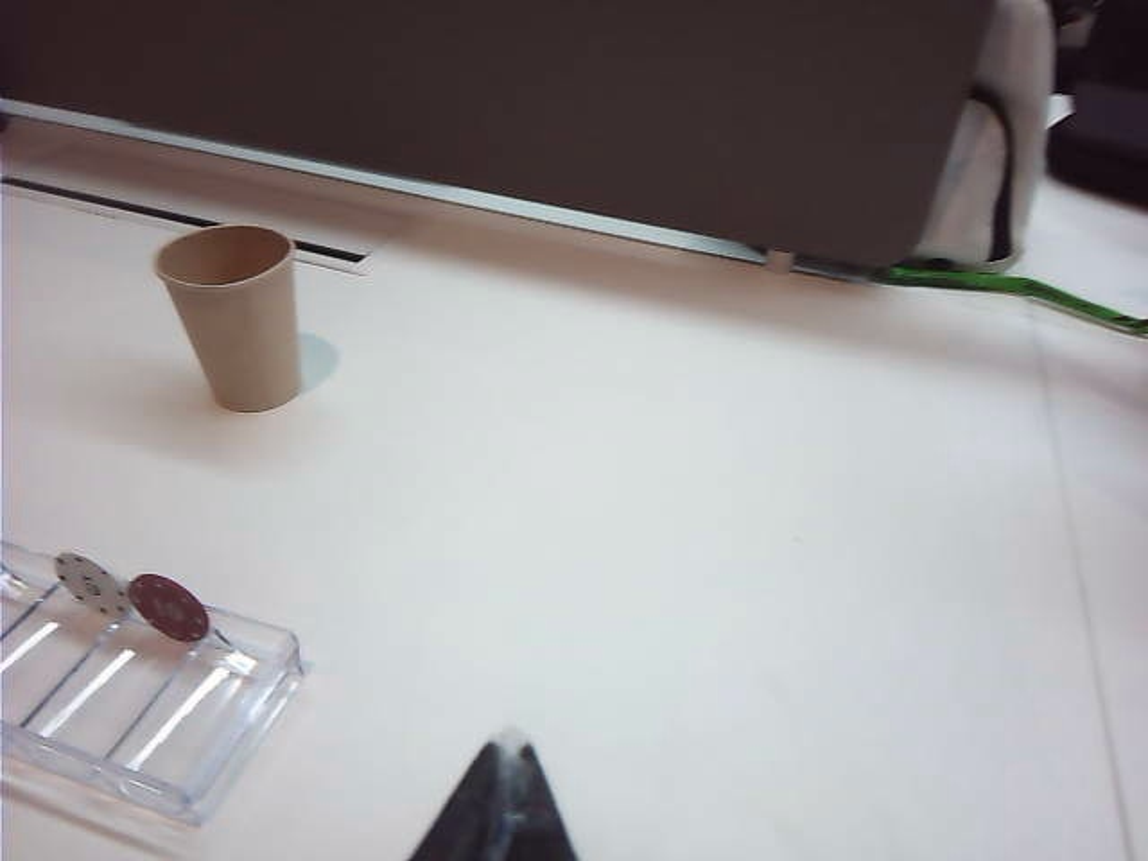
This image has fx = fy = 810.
[request] Order the tan paper cup at x=234, y=318 and the red chip at x=173, y=610 by distance to the camera: which is closest? Use a full sentence.
[reply] In the depth comparison of the tan paper cup at x=234, y=318 and the red chip at x=173, y=610, the closer one is the red chip.
[request] What's the physical length of the tan paper cup at x=234, y=318 (centimeters)? Use a full sentence.
[reply] The maximum extent of the tan paper cup at x=234, y=318 is roughly 11.0 centimetres.
